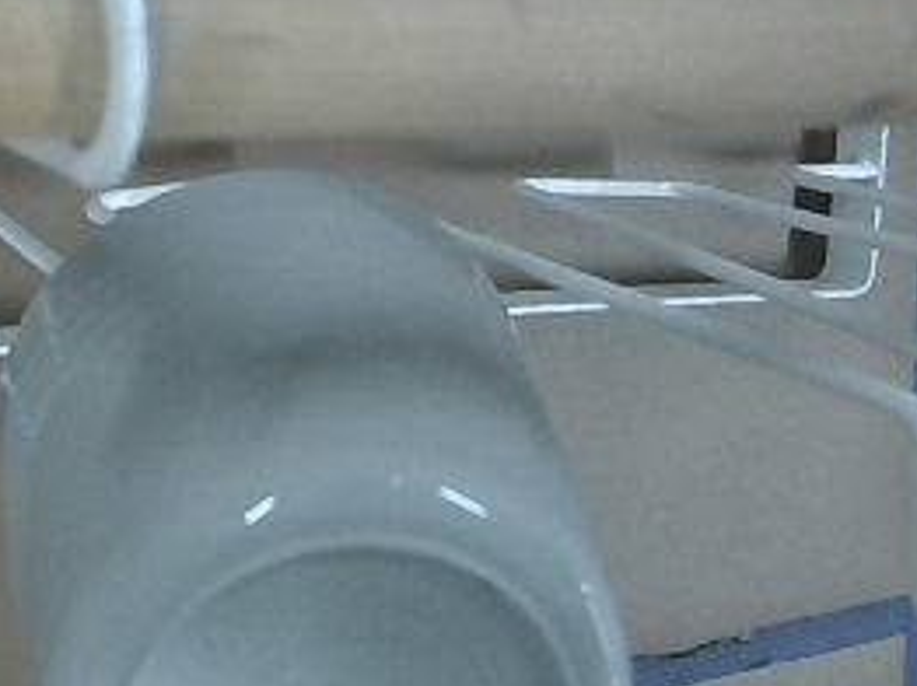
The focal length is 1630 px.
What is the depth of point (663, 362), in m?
0.354
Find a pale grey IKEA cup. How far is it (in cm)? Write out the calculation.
Location: (316, 589)
Endpoints: (30, 623), (586, 535)
Size in the image = √((586 - 30)² + (623 - 535)²) = 563 px
True size ≈ 5.5 cm
Depth = focal length × true size / size in the image = 1630 × 5.5 / 563 = 15.9 cm
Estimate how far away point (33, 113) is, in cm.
11.5
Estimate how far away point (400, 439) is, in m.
0.156
